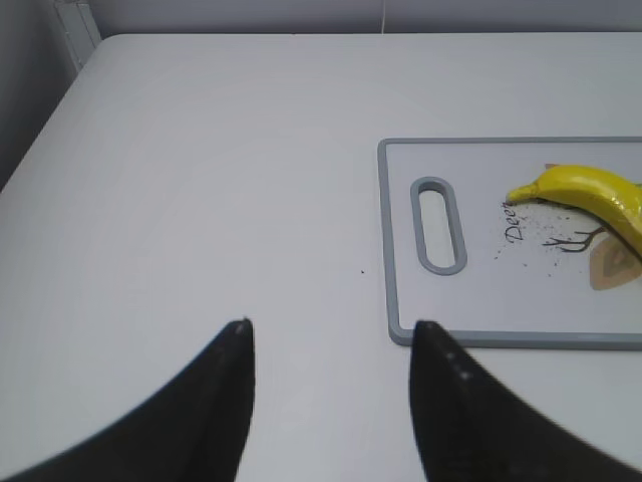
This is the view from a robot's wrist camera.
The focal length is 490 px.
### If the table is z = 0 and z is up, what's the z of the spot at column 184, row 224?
0.0cm

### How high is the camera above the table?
34.0cm

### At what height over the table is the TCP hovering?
22.7cm

